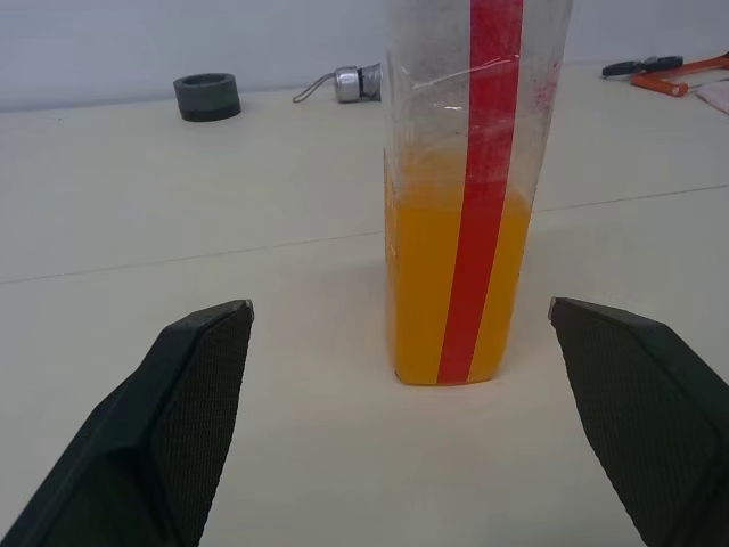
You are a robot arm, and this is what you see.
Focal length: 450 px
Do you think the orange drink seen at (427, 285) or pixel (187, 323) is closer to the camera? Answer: Pixel (187, 323).
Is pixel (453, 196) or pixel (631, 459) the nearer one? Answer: Pixel (631, 459).
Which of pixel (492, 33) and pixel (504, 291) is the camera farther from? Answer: Pixel (504, 291).
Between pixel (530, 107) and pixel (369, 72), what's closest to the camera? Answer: Pixel (530, 107).
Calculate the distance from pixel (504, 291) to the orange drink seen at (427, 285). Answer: 2.7 cm.
